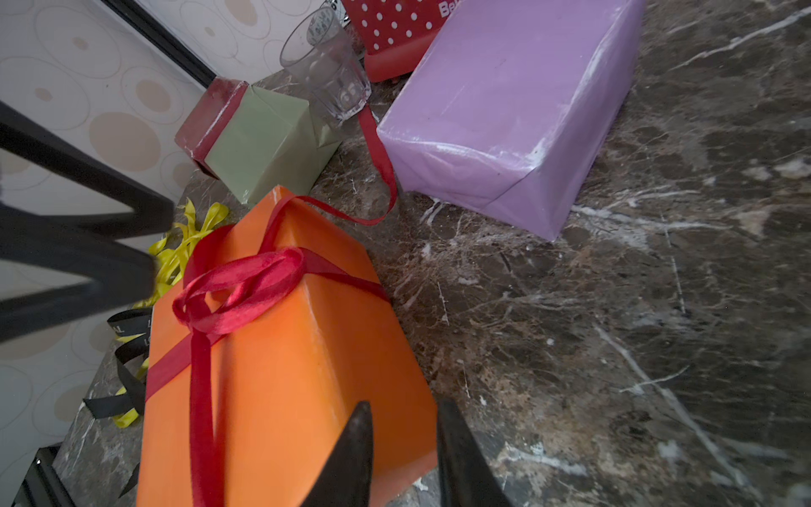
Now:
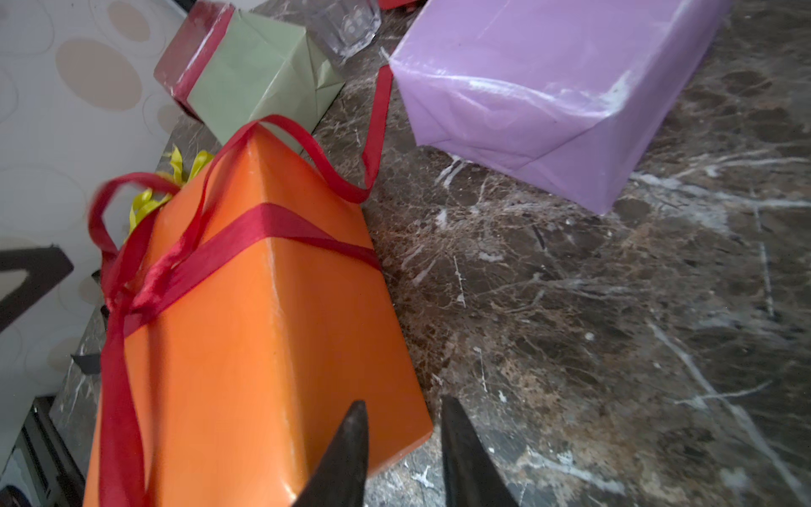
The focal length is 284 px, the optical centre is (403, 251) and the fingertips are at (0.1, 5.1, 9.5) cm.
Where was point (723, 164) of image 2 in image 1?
[640, 197]
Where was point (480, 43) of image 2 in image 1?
[444, 117]
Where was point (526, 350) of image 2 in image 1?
[500, 358]
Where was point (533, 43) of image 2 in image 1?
[481, 118]
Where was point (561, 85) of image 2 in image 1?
[500, 148]
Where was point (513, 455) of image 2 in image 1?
[494, 451]
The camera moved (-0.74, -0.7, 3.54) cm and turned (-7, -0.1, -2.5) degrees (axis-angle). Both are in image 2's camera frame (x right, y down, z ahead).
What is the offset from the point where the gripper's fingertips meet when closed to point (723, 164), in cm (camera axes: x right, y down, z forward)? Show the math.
In image 1: (640, 197)
Lens distortion: small
Corrected for the turn = (640, 197) rotated by (7, 0.1, 2.5) degrees = (651, 171)
Disparity in x = 651 − 723 = -72 px
Pixels from centre = 651 − 403 = 248 px
Depth = (focal length × move right − pixels from centre × move ahead) ÷ disparity = (284 × (-0.74) − 248 × 3.54) ÷ (-72) = (-210.16 − 877.92) ÷ (-72) = -1088.08 ÷ (-72) = 15.1 cm
Right of the camera ≈ 17.1 cm
Down from the camera ≈ -4.3 cm
From the fingertips = (right, down, depth) − fingertips = (17.1, -4.3, 15.1) − (0.1, 5.1, 9.5) = (17.0, -9.4, 5.6) cm
Would the fingertips close on that exact spot? no
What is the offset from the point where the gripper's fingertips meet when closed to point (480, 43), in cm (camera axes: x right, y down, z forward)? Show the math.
In image 1: (444, 117)
Lens distortion: small
Corrected for the turn = (444, 117) rotated by (7, 0.1, 2.5) degrees = (454, 74)
Disparity in y = 74 − 43 = 31 px
Pixels from centre = 74 − 251 = -177 px
Depth = (focal length × move down − pixels from centre × move ahead) ÷ disparity = (284 × (-0.7) − (-177) × 3.54) ÷ 31 = (-198.8 − (-626.58)) ÷ 31 = 427.78 ÷ 31 = 13.8 cm
Right of the camera ≈ 3.8 cm
Down from the camera ≈ -9.4 cm
From the fingertips = (right, down, depth) − fingertips = (3.8, -9.4, 13.8) − (0.1, 5.1, 9.5) = (3.7, -14.5, 4.3) cm
Would the fingertips close on that exact spot? no
